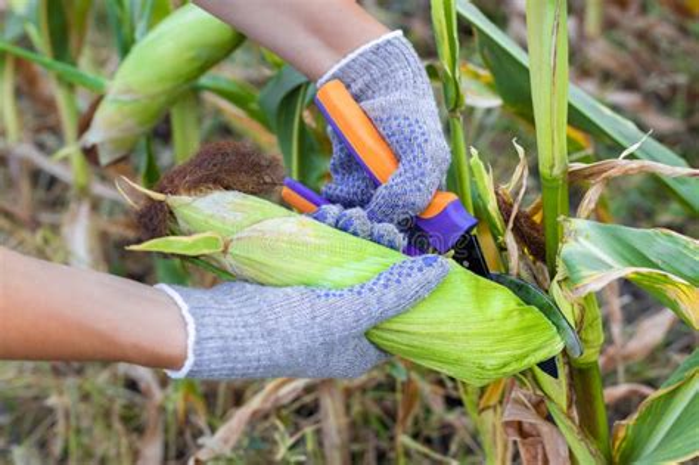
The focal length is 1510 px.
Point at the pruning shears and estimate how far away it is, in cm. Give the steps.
Position in the image: (429, 222)
Opposite edges: (317, 104), (580, 352)
Apparent size = sqrt((580 - 317)^2 + (352 - 104)^2) = 361 px
Real size: about 24.3 cm
Distance = focal length * real size / apparent size = 1510 * 24.3 / 361 = 101.6 cm
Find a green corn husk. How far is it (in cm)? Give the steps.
Position in the image: (341, 260)
Opposite edges: (143, 189), (547, 357)
Apparent size = sqrt((547 - 143)^2 + (357 - 189)^2) = 438 px
Real size: about 27.7 cm
Distance = focal length * real size / apparent size = 1510 * 27.7 / 438 = 95.5 cm
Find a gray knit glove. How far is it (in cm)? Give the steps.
Position in the image: (297, 324)
Opposite edges: (188, 344), (441, 279)
Apparent size = sqrt((441 - 188)^2 + (344 - 279)^2) = 261 px
Real size: about 16.1 cm
Distance = focal length * real size / apparent size = 1510 * 16.1 / 261 = 93.1 cm
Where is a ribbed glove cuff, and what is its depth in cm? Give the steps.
Position in the image: (381, 70)
Opposite edges: (317, 81), (422, 67)
Apparent size = sqrt((422 - 317)^2 + (81 - 67)^2) = 106 px
Real size: about 7.4 cm
Distance = focal length * real size / apparent size = 1510 * 7.4 / 106 = 105.4 cm
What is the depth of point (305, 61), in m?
1.076
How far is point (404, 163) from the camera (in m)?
0.999
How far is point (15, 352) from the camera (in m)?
0.882
